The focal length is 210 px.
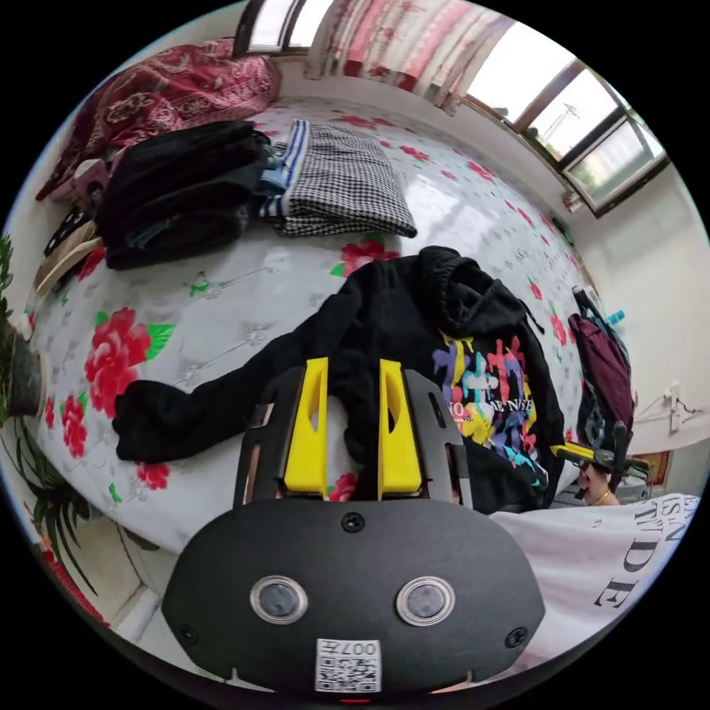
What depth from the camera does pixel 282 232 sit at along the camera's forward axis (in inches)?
12.77

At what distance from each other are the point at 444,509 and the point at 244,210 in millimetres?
414

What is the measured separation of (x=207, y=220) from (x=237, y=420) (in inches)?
12.36

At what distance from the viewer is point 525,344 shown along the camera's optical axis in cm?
39.5

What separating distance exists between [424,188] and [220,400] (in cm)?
77.9

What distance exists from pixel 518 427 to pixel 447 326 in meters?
0.28

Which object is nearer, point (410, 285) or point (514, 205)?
point (410, 285)

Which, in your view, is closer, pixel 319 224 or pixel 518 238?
pixel 319 224

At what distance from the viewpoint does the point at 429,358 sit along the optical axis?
329mm

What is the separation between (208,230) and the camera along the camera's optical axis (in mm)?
249

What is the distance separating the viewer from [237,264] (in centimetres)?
30.3

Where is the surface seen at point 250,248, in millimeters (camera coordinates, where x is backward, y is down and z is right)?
(-315, -202, -195)

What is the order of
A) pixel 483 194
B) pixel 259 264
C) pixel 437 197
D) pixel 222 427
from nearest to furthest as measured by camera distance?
pixel 222 427 < pixel 259 264 < pixel 437 197 < pixel 483 194

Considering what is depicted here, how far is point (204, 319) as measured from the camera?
0.27 metres

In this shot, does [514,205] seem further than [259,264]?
Yes

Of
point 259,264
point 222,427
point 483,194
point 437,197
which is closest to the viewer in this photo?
point 222,427

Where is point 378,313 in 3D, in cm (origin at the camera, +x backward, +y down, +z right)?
(-31.2, -7.1, 3.1)

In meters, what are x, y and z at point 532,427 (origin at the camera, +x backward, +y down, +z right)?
(-0.365, 0.156, 0.405)

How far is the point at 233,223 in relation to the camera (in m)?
0.26

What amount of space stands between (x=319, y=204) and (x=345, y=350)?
0.869 feet

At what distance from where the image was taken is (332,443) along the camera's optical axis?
28.0cm

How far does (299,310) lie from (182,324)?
0.20m

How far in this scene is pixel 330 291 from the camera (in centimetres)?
33.6
